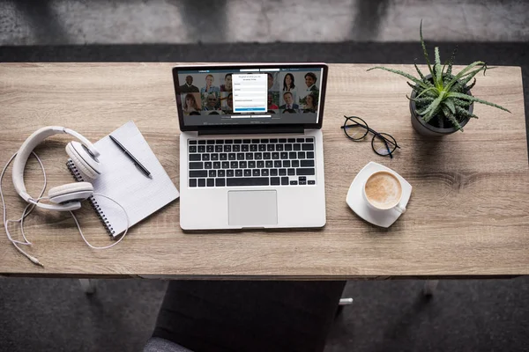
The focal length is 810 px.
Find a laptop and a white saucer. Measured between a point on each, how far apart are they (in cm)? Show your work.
Laptop: pixel (250, 144), depth ≈ 174.0 cm
White saucer: pixel (362, 204), depth ≈ 171.5 cm
Gap across the image ≈ 27.1 cm
Depth gap = 174.0 − 171.5 = 2.5 cm
Total distance = √(gap across the image² + depth gap²) = √(27.1² + 2.5²) = 27.2 cm
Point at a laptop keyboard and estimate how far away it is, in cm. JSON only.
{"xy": [251, 162], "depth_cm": 173.2}
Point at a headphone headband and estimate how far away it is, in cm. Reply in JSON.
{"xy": [30, 149], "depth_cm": 173.5}
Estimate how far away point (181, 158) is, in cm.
173.2
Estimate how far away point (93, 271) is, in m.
1.688
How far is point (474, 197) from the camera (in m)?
1.733
